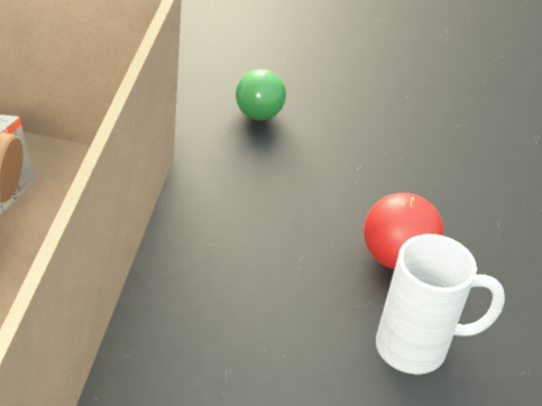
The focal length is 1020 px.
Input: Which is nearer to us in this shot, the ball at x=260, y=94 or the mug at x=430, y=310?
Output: the mug
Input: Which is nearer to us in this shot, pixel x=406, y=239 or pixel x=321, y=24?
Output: pixel x=406, y=239
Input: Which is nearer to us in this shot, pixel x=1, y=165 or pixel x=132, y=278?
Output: pixel x=1, y=165
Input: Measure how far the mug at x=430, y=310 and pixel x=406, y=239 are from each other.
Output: approximately 11.9 cm
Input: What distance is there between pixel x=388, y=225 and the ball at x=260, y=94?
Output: approximately 24.3 cm
